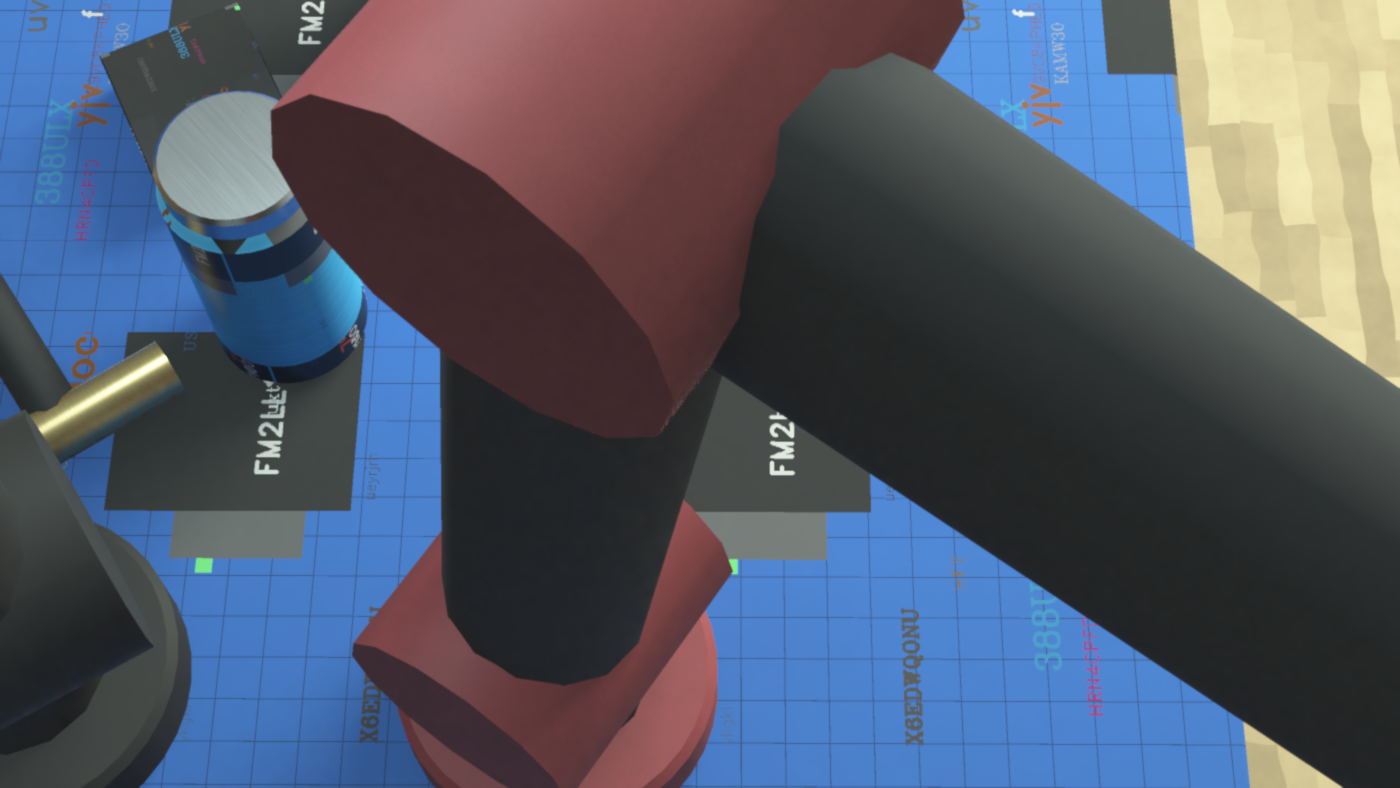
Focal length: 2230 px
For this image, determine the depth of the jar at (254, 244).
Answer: 92.3 centimetres
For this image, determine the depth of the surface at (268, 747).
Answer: 96.5 centimetres
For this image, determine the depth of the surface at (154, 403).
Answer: 102.1 centimetres
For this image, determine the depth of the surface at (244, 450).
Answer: 102.6 centimetres
